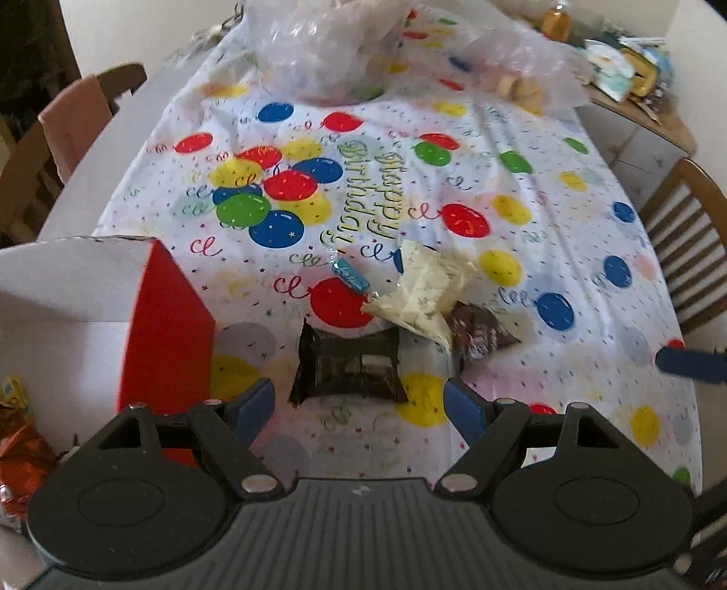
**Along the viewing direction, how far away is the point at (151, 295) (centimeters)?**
14.5 centimetres

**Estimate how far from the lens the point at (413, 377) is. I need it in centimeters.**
23.8 centimetres

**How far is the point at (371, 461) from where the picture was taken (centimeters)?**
20.9 centimetres

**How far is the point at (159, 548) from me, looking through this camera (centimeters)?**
3.7 centimetres

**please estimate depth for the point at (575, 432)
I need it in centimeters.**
6.8 centimetres

